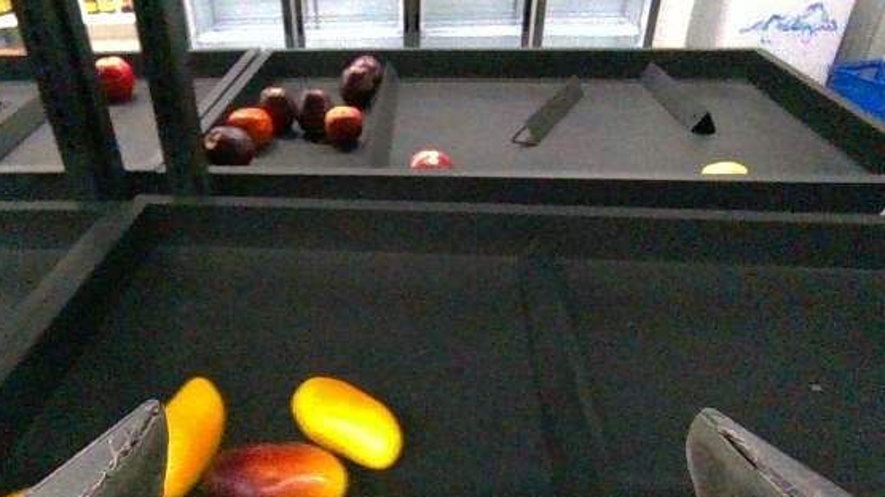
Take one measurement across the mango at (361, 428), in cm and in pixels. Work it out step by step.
Real size ≈ 11.1 cm
Opposite edges: (294, 394), (401, 448)
Apparent size = √((401 − 294)² + (448 − 394)²) = 120 px
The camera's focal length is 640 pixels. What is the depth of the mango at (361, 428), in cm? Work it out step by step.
Distance = focal length × real size / apparent size = 640 × 11.1 / 120 = 59.2 cm
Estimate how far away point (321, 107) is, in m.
1.20
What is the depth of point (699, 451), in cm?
9.8
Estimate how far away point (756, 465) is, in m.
0.08
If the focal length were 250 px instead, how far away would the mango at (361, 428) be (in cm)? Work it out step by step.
Distance = focal length × real size / apparent size = 250 × 11.1 / 120 = 23.1 cm
